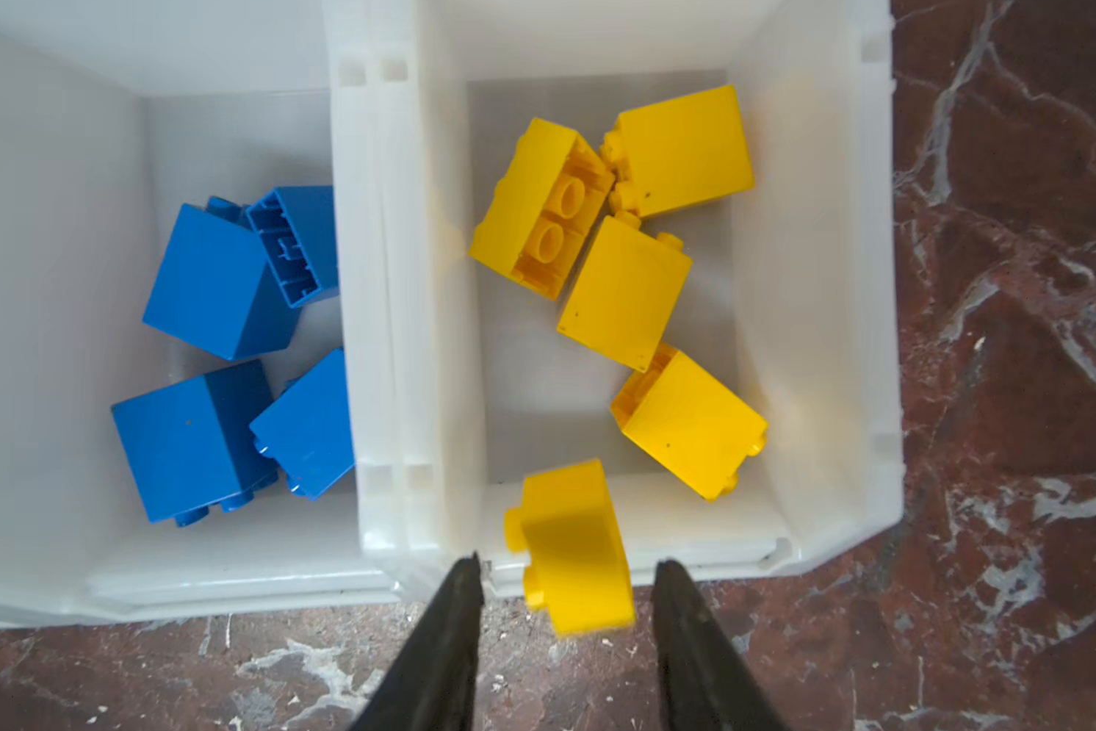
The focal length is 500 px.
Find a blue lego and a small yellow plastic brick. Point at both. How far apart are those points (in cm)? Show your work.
Blue lego: at (199, 465), depth ≈ 16.1 cm
Small yellow plastic brick: at (689, 422), depth ≈ 16.4 cm
Gap in the image plane ≈ 16.0 cm
Depth gap = 16.4 - 16.1 = 0.3 cm
Total distance = √(gap in the image plane² + depth gap²) = √(16.0² + 0.3²) = 16.0 cm
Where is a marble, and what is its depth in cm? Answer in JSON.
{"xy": [1066, 596], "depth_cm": 20.4}
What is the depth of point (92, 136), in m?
0.165
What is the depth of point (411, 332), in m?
0.114
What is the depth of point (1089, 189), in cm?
19.8
